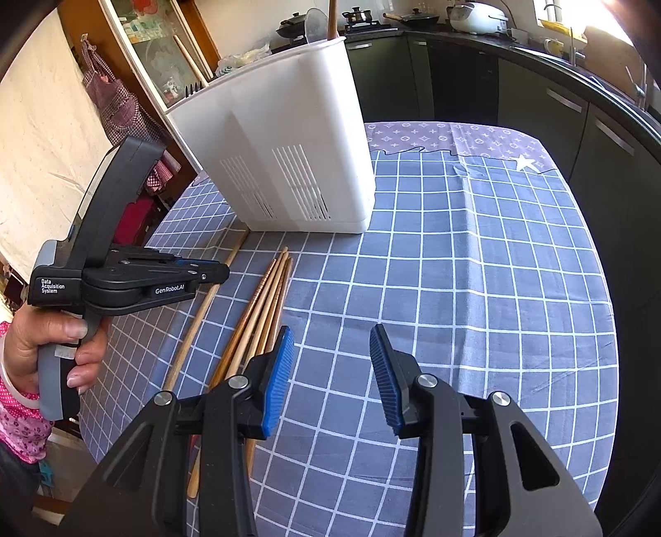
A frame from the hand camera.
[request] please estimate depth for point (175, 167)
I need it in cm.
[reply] The camera is 106.7 centimetres from point (175, 167).
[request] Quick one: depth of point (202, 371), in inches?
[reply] Around 7.4 inches.
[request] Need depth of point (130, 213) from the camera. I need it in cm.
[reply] I'd say 102.2 centimetres.
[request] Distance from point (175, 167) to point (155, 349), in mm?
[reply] approx 1221 millimetres
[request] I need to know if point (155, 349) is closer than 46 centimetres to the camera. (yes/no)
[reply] yes
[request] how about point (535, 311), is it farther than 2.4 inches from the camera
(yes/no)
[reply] yes
